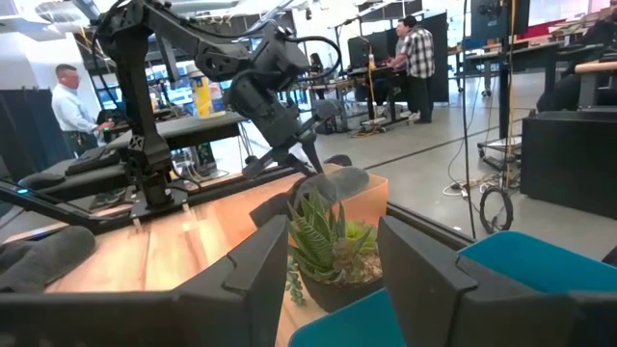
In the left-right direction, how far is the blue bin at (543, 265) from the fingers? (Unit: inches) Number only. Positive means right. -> 8.0
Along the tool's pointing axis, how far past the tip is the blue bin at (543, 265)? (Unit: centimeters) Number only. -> 14.0
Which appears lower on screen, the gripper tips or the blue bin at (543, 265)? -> the blue bin at (543, 265)
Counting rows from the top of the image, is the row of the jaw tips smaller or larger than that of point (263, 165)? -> larger
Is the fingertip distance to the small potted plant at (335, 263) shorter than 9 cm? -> no
